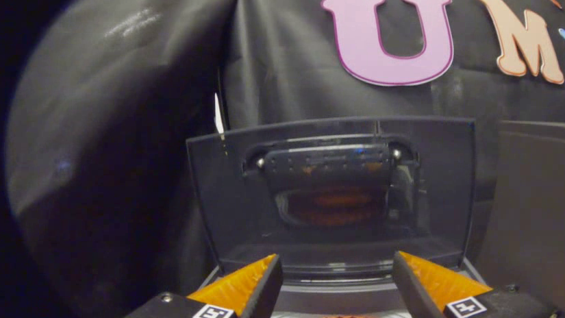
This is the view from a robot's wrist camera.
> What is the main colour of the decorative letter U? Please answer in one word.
Purple
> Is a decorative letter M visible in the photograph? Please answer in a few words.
Yes, it is visible.
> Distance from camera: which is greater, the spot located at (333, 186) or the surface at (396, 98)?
surface at (396, 98)
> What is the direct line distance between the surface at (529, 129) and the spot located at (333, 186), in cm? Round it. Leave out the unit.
24
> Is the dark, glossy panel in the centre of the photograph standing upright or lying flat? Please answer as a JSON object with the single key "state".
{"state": "upright"}
